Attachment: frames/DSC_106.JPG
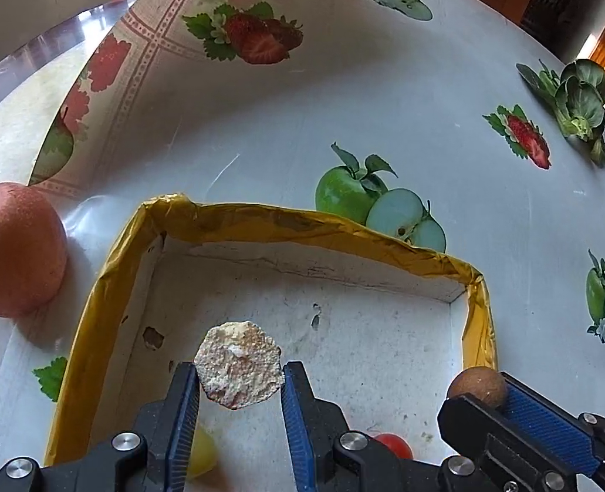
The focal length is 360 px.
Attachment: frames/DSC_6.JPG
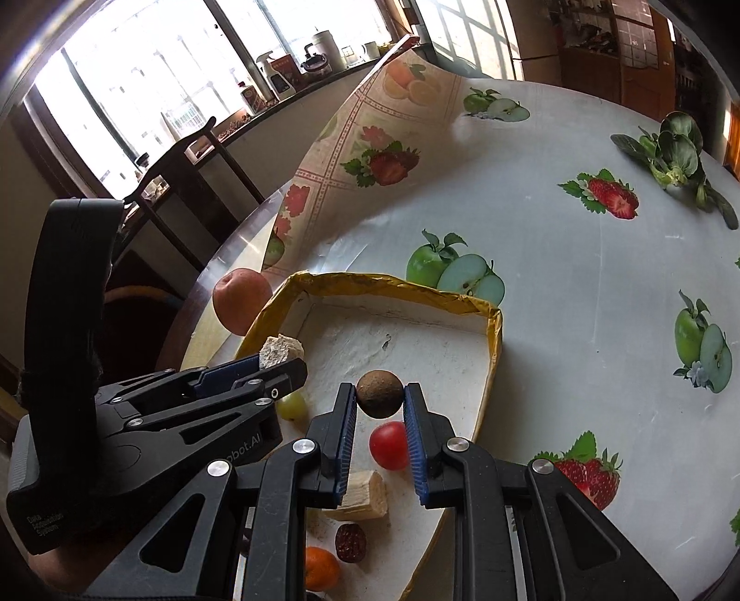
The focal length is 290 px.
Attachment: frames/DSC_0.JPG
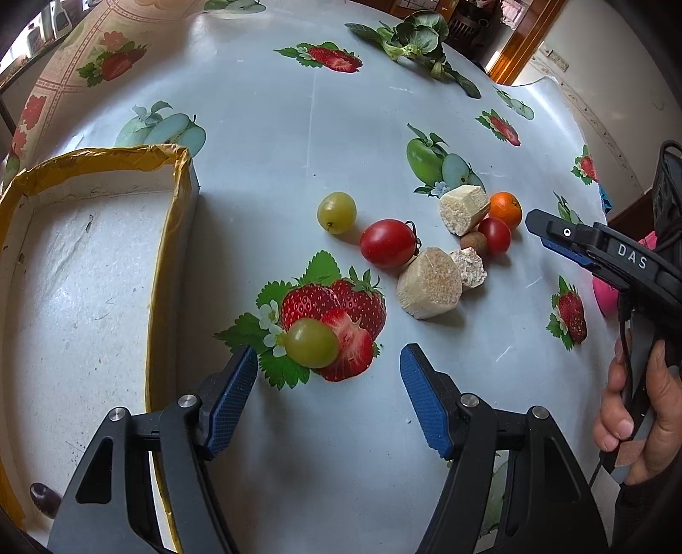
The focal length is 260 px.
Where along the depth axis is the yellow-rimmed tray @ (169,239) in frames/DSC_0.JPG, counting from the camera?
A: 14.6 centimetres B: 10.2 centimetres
B
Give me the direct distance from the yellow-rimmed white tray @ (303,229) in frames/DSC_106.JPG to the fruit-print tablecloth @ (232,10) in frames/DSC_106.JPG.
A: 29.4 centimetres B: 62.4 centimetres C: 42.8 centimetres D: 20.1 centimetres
D
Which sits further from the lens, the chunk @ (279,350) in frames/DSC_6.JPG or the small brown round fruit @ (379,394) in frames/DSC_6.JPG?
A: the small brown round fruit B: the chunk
B
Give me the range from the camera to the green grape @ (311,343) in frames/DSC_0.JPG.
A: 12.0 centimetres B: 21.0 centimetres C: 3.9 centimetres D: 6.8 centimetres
A
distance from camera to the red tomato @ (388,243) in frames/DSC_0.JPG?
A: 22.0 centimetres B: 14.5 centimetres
B
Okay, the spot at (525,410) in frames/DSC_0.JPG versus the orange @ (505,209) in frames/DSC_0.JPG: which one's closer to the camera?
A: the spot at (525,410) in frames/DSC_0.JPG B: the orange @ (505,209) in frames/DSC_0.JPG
A
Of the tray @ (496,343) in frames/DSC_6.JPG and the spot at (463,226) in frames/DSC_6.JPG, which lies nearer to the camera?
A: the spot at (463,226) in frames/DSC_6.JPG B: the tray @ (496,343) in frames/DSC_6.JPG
B
